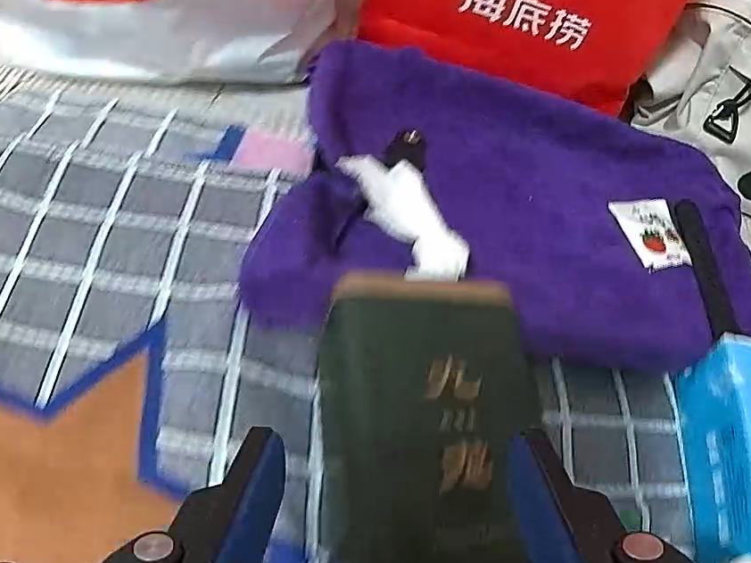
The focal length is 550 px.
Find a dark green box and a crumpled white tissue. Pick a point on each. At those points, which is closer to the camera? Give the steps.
Dark green box: at (425, 442), depth ≈ 18.3 cm
Crumpled white tissue: at (407, 210), depth ≈ 29.8 cm
Comparison: 18.3 < 29.8
Answer: dark green box
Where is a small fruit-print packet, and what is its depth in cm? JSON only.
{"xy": [652, 236], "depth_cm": 37.8}
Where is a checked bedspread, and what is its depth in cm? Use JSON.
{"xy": [32, 254], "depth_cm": 24.0}
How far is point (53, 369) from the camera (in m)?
0.21
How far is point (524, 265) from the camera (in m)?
0.33
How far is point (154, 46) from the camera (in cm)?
29.0
